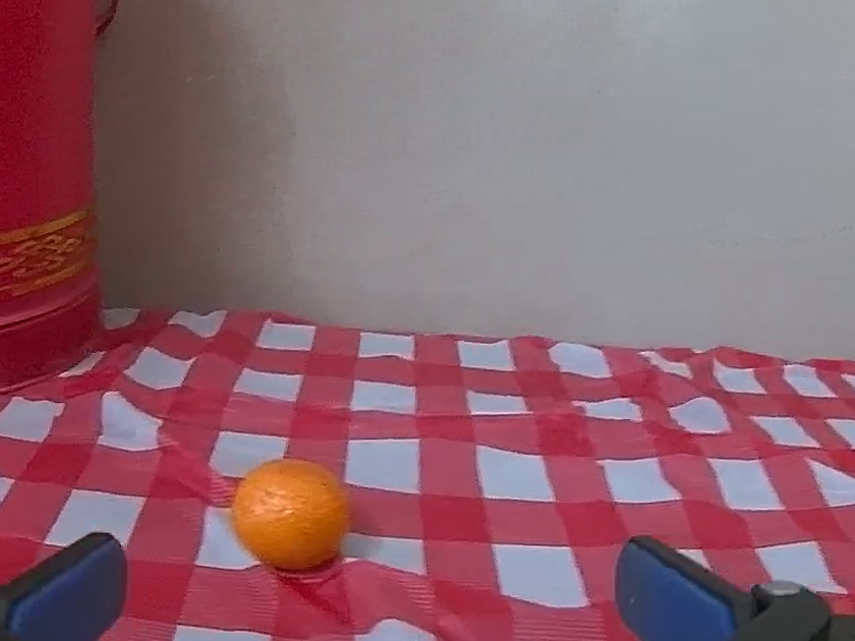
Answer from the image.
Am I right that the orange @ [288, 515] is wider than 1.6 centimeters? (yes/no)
Yes.
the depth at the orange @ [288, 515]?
It's about 23.2 centimeters away.
